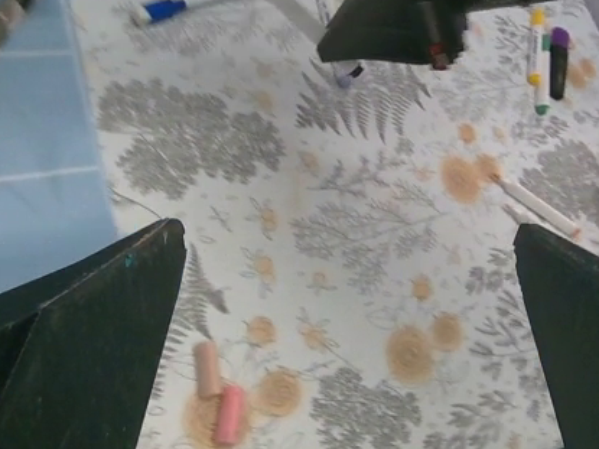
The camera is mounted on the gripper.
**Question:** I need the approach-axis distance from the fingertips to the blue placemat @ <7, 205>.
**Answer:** 10.1 cm

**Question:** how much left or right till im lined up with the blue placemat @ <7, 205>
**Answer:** left: 19.2 cm

